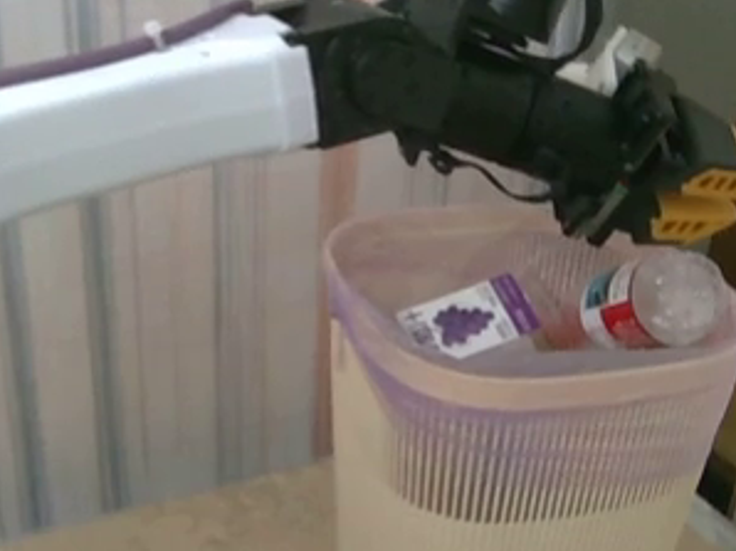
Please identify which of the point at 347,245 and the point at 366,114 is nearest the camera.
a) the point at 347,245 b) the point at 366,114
b
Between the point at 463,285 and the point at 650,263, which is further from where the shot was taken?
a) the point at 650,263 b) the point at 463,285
b
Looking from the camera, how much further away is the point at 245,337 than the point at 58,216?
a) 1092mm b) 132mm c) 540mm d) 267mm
b
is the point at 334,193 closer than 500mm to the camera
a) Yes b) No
b
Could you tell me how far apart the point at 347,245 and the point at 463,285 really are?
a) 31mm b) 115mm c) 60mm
b
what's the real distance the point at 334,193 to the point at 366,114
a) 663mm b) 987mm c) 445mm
c
